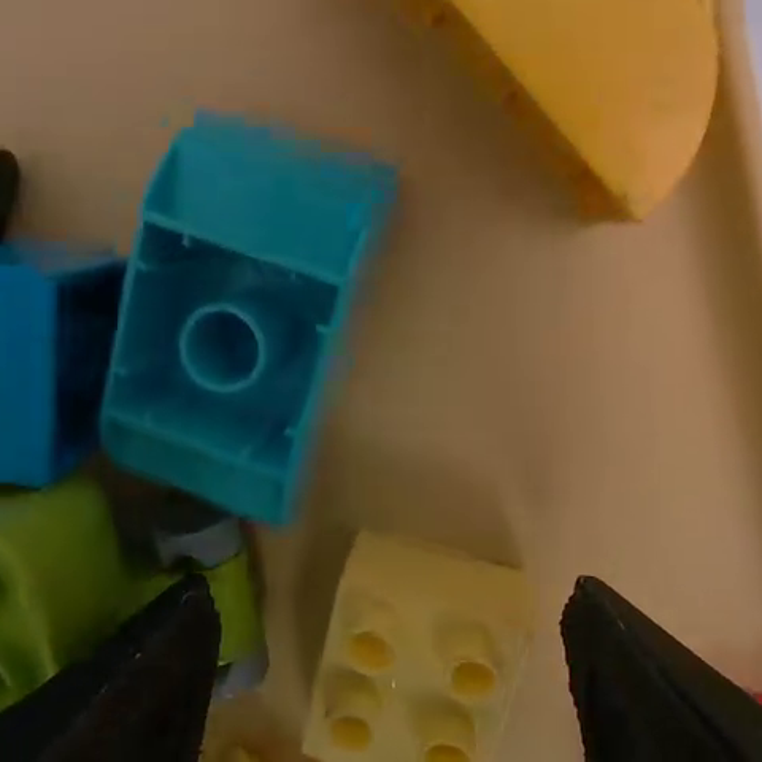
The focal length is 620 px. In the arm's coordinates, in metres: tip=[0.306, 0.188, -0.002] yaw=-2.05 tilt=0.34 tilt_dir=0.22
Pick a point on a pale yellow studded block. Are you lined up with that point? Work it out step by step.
Pale yellow studded block: at (411, 659)
Going straight down, the gripper lands at: (393, 600)
Offset right in the image ≈ 0.003 m
Offset up in the image ≈ -0.010 m
Image right, in the arm's axes = (cos(yaw), sin(yaw)) = (cos(-2.05), sin(-2.05)) = (-0.461, -0.887)
Image up, in the arm's axes = (-sin(yaw), cos(yaw)) = (0.887, -0.461)
Move = offset right × image right + offset up × image up = 0.003 × (-0.461, -0.887) + (-0.010) × (0.887, -0.461) = (-0.010, 0.002) m
New position = tip + move = (0.306, 0.188) + (-0.010, 0.002) = (0.296, 0.190) m
Distance to move = √((-0.010)² + 0.002²) = 0.010 m
Lined up (within 0.02 m)? 0.010 < 0.02, so yes
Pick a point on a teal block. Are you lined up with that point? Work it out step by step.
Teal block: at (237, 310)
Going straight down, the gripper lands at: (393, 600)
Offset right in the image ≈ -0.022 m
Offset up in the image ≈ 0.046 m
Image right, in the arm's axes = (cos(yaw), sin(yaw)) = (cos(-2.05), sin(-2.05)) = (-0.461, -0.887)
Image up, in the arm's axes = (-sin(yaw), cos(yaw)) = (0.887, -0.461)
Move = offset right × image right + offset up × image up = -0.022 × (-0.461, -0.887) + 0.046 × (0.887, -0.461) = (0.051, -0.002) m
New position = tip + move = (0.306, 0.188) + (0.051, -0.002) = (0.357, 0.186) m
Distance to move = √(0.051² + (-0.002)²) = 0.051 m
Lined up (within 0.02 m)? 0.051 ≥ 0.02, so no
